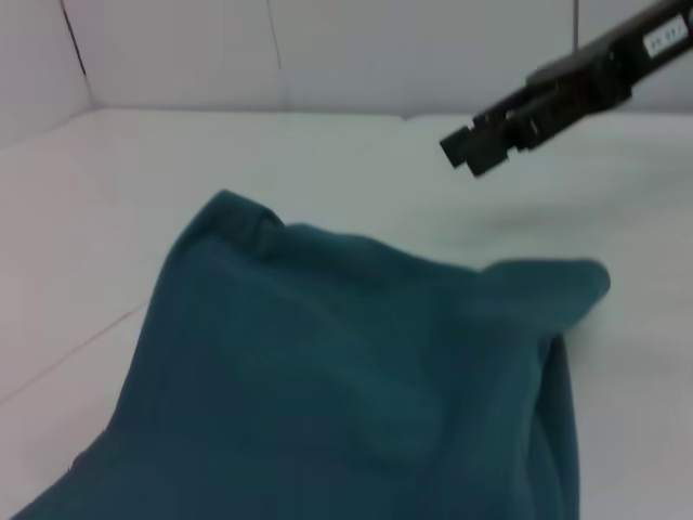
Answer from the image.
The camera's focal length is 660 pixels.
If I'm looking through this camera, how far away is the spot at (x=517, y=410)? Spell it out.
Thirty-one centimetres

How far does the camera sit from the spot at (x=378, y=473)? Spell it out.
Thirty centimetres

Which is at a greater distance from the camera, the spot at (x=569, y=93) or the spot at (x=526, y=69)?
The spot at (x=526, y=69)

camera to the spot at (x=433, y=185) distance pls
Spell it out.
Sixty-one centimetres

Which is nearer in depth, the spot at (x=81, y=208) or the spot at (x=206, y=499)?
The spot at (x=206, y=499)

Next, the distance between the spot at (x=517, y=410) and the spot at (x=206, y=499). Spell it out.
Fifteen centimetres

